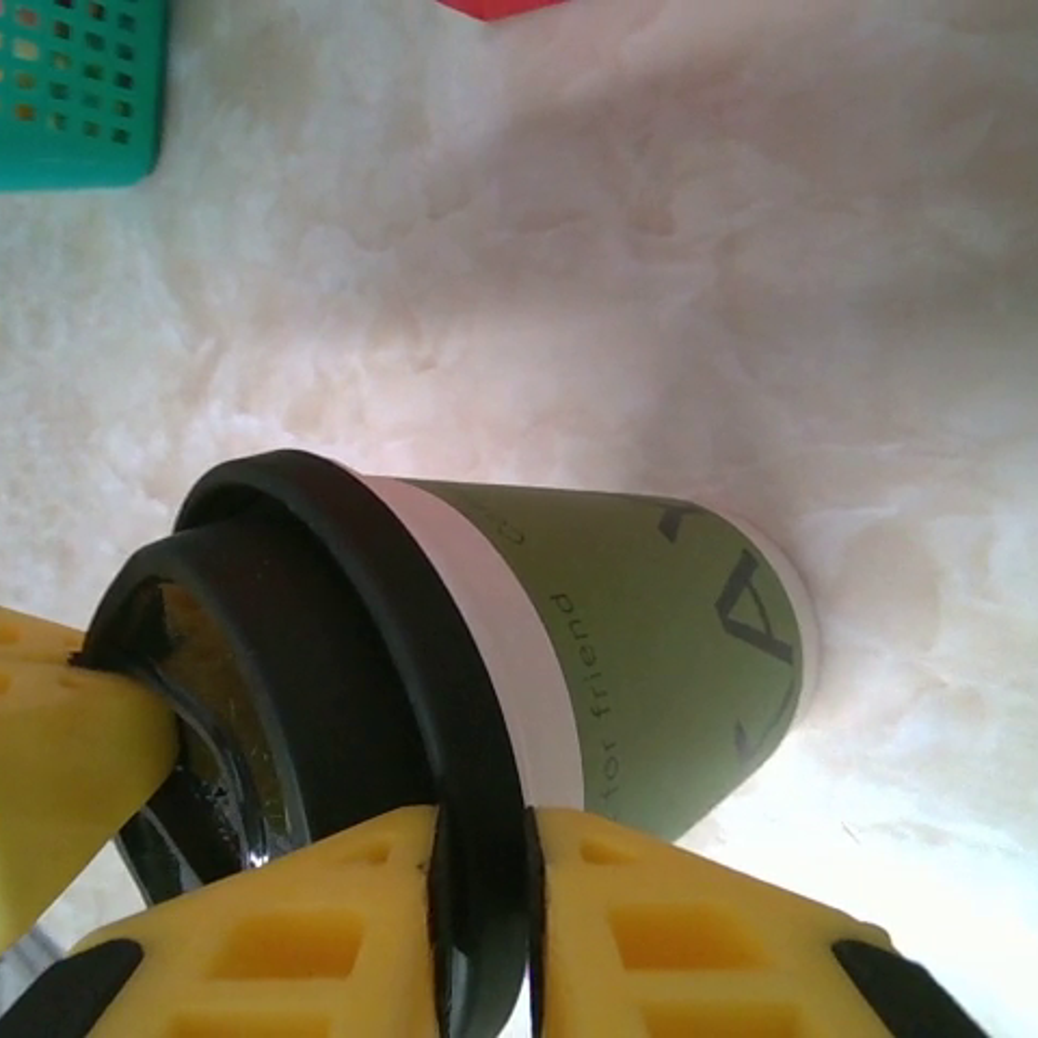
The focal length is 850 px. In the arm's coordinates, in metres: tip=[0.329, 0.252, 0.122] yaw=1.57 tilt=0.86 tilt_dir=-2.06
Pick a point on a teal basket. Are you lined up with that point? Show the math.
Teal basket: at (14, 96)
Spot straight below the gripper: (492, 849)
Offset right in the picture ≈ -0.287 m
Offset up in the picture ≈ 0.175 m
Picture right, in the arm's axes = (cos(yaw), sin(yaw)) = (cos(1.57), sin(1.57)) = (0.001, 1.000)
Picture up, in the arm's axes = (-sin(yaw), cos(yaw)) = (-1.000, 0.001)
Move = offset right × picture right + offset up × picture up = -0.287 × (0.001, 1.000) + 0.175 × (-1.000, 0.001) = (-0.175, -0.287) m
Target = tip + move = (0.329, 0.252) + (-0.175, -0.287) = (0.154, -0.035) m
Distance to move = √((-0.175)² + (-0.287)²) = 0.336 m
Lined up (within 0.02 m)? 0.336 ≥ 0.02, so no
